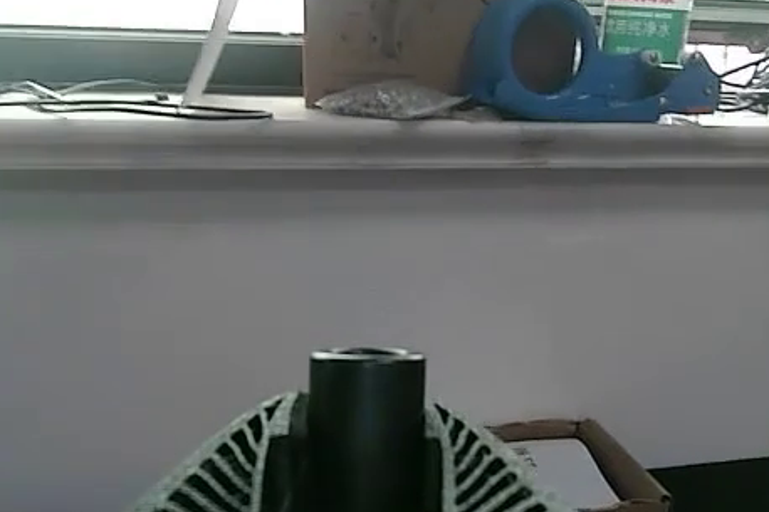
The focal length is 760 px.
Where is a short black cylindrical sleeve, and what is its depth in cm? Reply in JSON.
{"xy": [365, 470], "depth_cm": 12.6}
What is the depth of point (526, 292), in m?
0.528
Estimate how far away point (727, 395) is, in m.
0.581
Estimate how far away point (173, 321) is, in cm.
49.3
